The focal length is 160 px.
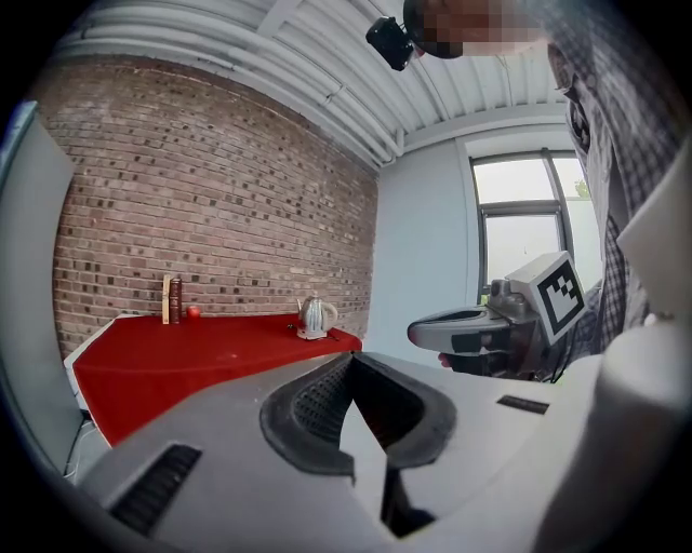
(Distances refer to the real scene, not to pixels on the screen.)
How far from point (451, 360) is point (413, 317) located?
153.7 cm

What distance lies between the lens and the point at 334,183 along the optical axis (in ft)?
4.795

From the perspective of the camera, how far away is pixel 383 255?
1.893 meters

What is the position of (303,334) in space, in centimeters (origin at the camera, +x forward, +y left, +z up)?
(75.8, 21.8, -29.7)

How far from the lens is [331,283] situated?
1.501m

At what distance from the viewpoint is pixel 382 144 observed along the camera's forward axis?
1.546m

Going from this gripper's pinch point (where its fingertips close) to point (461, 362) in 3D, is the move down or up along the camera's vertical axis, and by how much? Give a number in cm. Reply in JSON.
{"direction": "down", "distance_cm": 5.5}

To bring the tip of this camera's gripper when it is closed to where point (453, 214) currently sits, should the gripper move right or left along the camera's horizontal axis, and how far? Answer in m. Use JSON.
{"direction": "right", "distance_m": 0.997}

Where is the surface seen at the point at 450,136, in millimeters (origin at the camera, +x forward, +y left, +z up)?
(1283, -1115, 1499)

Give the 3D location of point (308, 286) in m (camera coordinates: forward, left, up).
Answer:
(1.324, 0.323, -0.106)

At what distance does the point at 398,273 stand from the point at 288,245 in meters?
1.169

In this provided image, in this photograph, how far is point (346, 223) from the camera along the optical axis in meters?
1.607

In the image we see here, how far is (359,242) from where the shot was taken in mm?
1764

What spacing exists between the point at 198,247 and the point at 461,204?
6.800 ft

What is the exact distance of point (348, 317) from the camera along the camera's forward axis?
66.37 inches

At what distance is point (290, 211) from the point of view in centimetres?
116.7

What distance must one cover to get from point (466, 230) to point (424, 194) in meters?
0.603

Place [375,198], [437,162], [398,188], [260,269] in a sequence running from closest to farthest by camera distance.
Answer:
[260,269] < [437,162] < [398,188] < [375,198]

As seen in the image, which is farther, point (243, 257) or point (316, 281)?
point (316, 281)

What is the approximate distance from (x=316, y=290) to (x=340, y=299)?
0.306 meters

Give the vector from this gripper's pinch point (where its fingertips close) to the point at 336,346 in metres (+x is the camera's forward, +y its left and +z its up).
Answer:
(0.628, 0.060, -0.291)

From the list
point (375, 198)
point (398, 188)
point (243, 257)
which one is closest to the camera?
point (243, 257)

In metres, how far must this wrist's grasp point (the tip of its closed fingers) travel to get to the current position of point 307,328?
0.730

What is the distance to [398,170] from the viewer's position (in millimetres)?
1795

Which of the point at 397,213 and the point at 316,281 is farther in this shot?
the point at 397,213

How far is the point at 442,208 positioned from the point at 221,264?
74.61 inches
